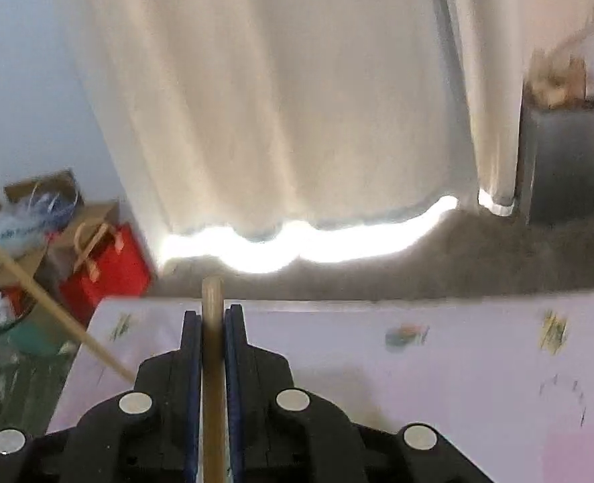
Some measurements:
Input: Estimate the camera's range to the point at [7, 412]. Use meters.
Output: The camera is 0.693 m from the point at [7, 412].
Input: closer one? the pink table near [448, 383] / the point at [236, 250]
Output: The pink table near [448, 383], it seems.
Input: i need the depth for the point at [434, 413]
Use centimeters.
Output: Its depth is about 40.0 cm.
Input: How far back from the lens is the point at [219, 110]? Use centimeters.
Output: Around 139.2 cm.
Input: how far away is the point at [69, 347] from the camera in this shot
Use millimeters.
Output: Roughly 1228 mm from the viewpoint.
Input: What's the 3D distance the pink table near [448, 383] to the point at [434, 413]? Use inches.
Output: It comes to 1.6 in.
